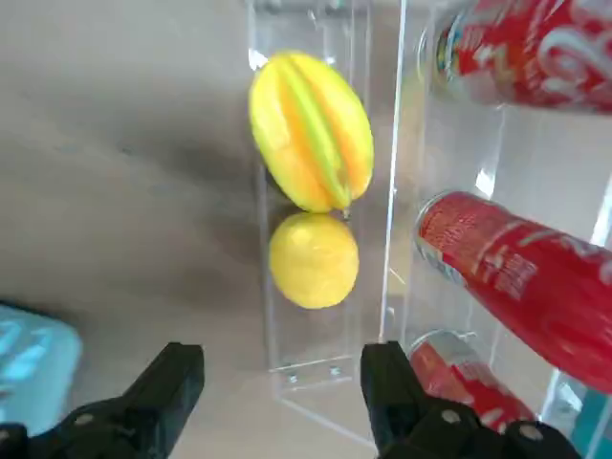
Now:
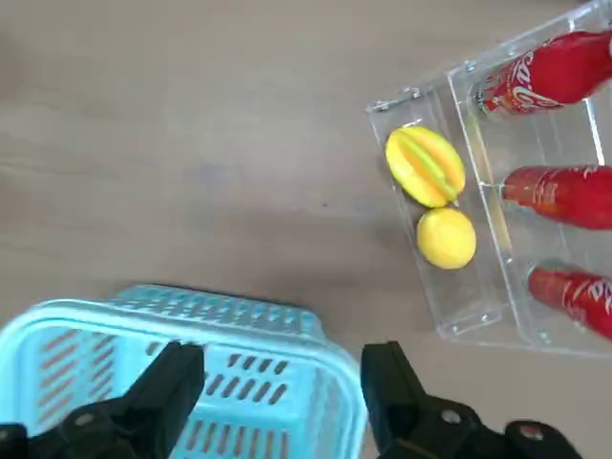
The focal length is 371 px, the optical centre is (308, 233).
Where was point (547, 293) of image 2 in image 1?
[431, 391]
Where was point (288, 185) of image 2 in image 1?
[51, 90]
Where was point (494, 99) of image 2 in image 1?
[481, 52]
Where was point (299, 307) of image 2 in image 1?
[48, 317]
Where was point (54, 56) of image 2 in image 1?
out of view
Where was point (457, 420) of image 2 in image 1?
on the gripper
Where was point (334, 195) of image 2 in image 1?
[146, 138]
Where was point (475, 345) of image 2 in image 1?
[315, 396]
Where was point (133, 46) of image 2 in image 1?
out of view
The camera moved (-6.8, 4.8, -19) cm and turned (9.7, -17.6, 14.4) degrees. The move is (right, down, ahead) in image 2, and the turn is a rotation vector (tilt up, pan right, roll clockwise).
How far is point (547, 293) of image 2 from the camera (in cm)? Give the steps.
Same point in image 1: (431, 391)
Lens distortion: small
Corrected for the turn = (431, 391) rotated by (-9.7, 17.6, -14.4) degrees = (657, 449)
Parallax in y = 449 - 293 = 156 px
Pixels from centre = 449 - 233 = 216 px
Depth = (focal length × move down - pixels from centre × move ahead) / parallax = (371 × 4.8 - 216 × (-19)) / 156 = (1780.8 - (-4104)) / 156 = 5884.8 / 156 = 37.7 cm
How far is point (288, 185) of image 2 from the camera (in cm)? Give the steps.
Same point in image 1: (51, 90)
Lens distortion: small
Corrected for the turn = (51, 90) rotated by (-9.7, 17.6, -14.4) degrees = (184, 216)
Parallax in x = 184 - 288 = -104 px
Pixels from centre = 184 - 308 = -124 px
Depth = (focal length × move right - pixels from centre × move ahead) / parallax = (371 × (-6.8) - (-124) × (-19)) / (-104) = (-2522.8 - 2356) / (-104) = -4878.8 / (-104) = 46.9 cm
